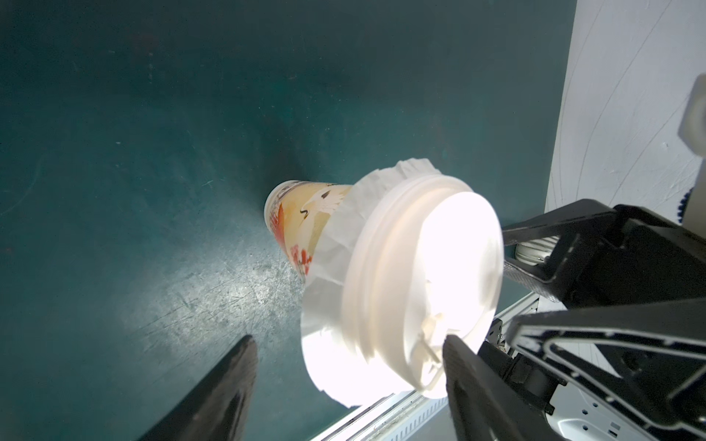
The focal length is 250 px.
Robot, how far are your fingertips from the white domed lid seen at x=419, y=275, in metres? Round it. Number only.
0.04

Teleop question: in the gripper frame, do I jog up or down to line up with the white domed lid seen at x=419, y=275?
up

